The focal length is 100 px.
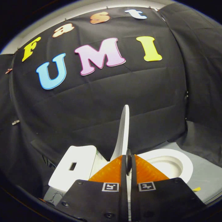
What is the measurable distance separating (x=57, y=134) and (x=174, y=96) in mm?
1262

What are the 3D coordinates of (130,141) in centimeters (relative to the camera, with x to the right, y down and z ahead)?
(19.1, 35.9, 95.4)

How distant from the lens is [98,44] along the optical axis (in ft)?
2.149

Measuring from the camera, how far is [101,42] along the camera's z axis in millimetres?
649

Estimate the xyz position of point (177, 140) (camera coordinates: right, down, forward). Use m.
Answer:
(0.857, 0.456, 1.045)

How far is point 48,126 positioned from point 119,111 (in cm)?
75.9

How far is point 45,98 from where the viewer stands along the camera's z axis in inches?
31.37

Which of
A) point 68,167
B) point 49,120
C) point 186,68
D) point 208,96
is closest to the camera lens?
point 68,167

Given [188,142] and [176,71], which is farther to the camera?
[188,142]

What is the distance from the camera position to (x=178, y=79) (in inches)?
28.89

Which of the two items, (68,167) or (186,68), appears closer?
(68,167)

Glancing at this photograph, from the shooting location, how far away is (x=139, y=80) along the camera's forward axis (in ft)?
2.476

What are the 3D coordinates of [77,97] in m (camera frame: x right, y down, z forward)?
(-0.292, -0.132, 0.808)

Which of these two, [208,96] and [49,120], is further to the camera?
[49,120]

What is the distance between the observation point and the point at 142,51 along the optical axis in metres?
0.666

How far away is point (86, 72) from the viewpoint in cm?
74.2

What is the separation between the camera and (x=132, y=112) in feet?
2.780

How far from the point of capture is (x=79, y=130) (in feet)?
2.995

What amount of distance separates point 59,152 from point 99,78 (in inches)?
42.34

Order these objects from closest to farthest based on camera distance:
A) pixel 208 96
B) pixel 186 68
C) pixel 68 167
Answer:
pixel 68 167, pixel 208 96, pixel 186 68

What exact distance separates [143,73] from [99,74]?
13.74 inches

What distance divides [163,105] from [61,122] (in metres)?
0.981

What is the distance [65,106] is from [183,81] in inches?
45.11
